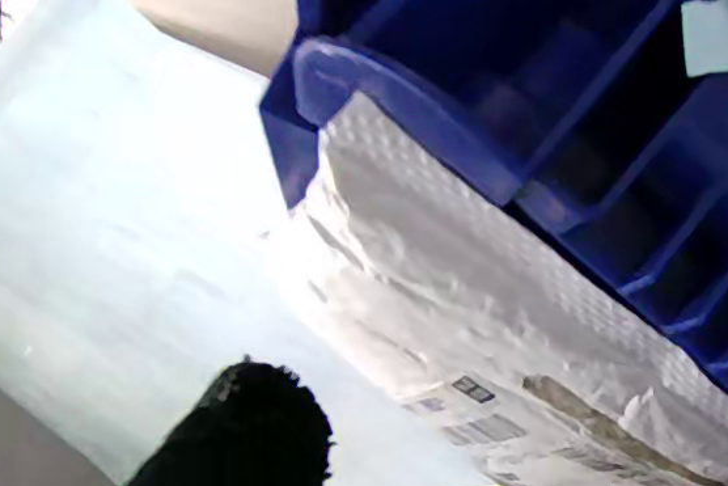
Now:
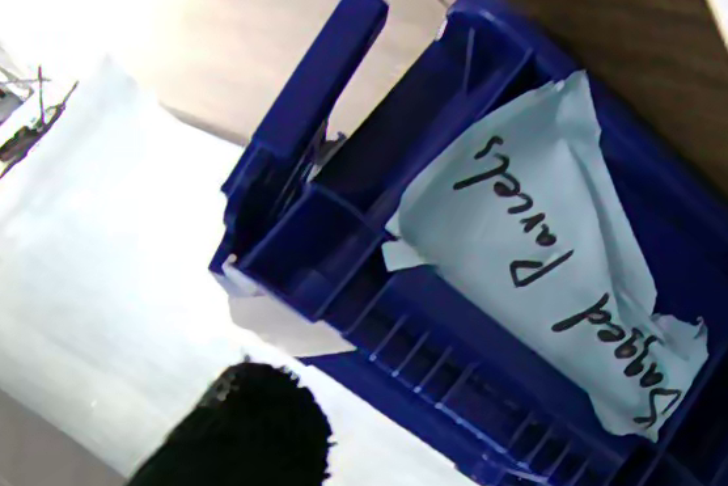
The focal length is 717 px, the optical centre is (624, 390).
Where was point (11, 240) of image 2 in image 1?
out of view
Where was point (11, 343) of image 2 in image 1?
out of view
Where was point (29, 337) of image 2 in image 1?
out of view
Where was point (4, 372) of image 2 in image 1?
out of view
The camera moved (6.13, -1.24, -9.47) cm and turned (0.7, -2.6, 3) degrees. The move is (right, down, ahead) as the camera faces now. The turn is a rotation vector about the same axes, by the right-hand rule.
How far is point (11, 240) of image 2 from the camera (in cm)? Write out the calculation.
Same point in image 1: out of view, so can't triangulate
Depth ≈ 80.4 cm
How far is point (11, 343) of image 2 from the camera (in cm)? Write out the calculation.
Same point in image 1: out of view, so can't triangulate
Depth ≈ 74.6 cm
